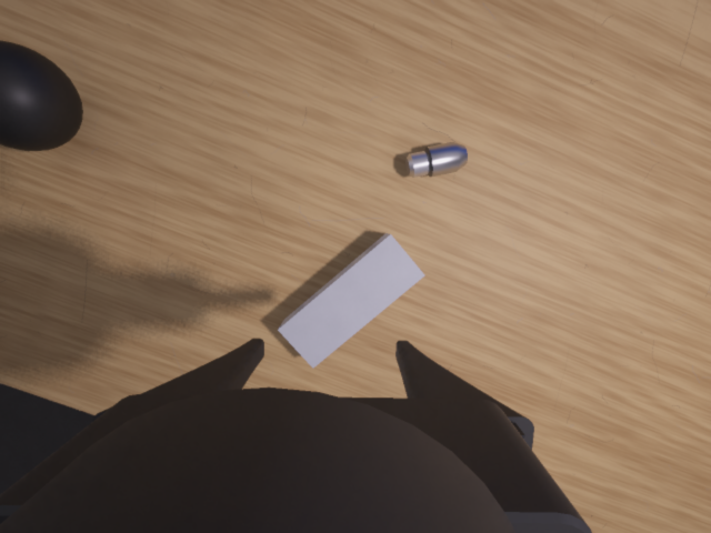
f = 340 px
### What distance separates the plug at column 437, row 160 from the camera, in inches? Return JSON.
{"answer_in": 8.5}

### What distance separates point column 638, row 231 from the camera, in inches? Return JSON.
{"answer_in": 9.7}

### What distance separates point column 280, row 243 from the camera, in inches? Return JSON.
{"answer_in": 9.4}

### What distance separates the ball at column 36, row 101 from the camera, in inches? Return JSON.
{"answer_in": 7.2}

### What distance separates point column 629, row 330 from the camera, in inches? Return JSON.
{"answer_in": 10.0}

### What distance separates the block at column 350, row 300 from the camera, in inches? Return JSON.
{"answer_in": 8.7}

